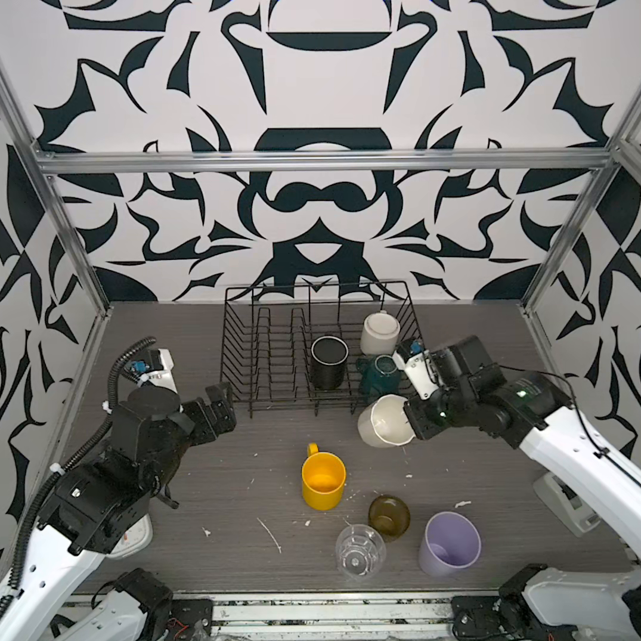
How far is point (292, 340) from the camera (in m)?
1.08
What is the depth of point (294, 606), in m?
0.79
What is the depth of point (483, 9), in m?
0.76
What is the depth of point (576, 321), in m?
1.08
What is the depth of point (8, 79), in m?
0.84
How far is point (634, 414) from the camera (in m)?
0.89
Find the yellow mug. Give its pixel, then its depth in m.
(324, 473), 0.897 m
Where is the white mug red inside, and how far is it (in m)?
(380, 331), 1.043 m
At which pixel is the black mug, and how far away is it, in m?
(328, 368), 0.977 m
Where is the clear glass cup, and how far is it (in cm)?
(361, 553), 82.3 cm
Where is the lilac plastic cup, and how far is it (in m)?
(451, 544), 0.814 m
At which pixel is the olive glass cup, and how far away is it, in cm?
(391, 517), 85.6 cm
